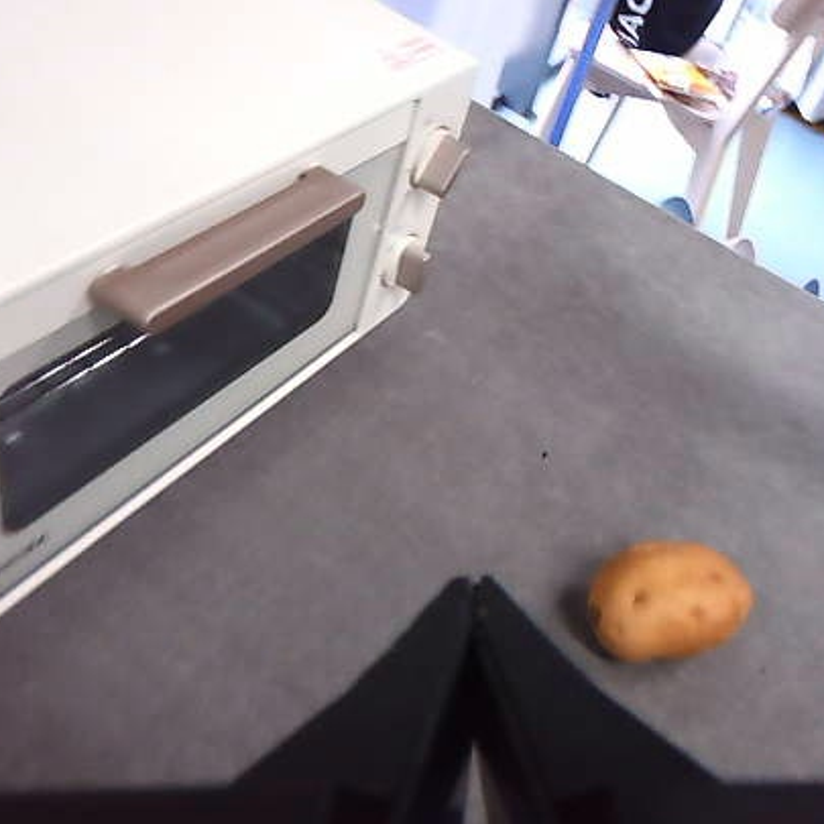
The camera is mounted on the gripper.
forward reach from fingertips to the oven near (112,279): 22.4 cm
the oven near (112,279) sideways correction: left by 12.9 cm
